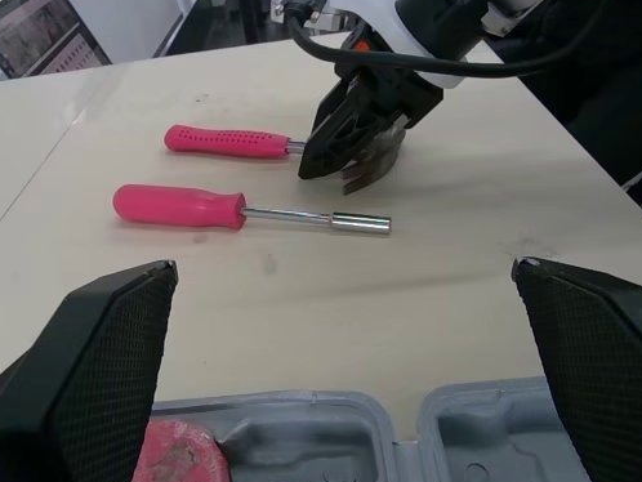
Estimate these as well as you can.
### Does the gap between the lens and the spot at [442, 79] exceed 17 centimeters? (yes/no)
yes

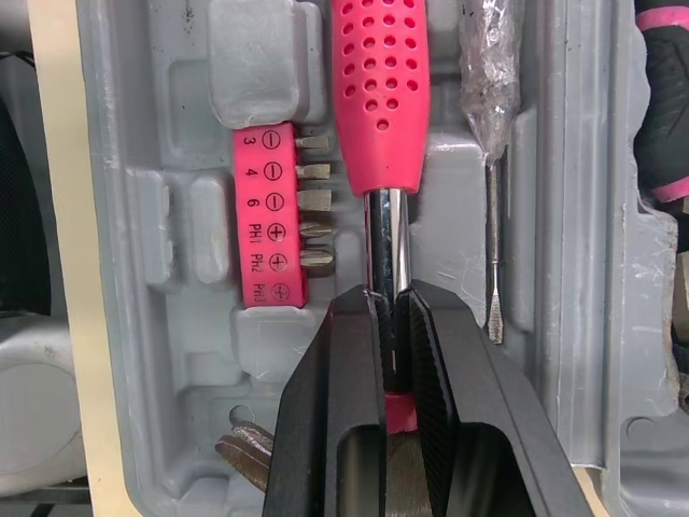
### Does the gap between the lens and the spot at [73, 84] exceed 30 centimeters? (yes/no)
no

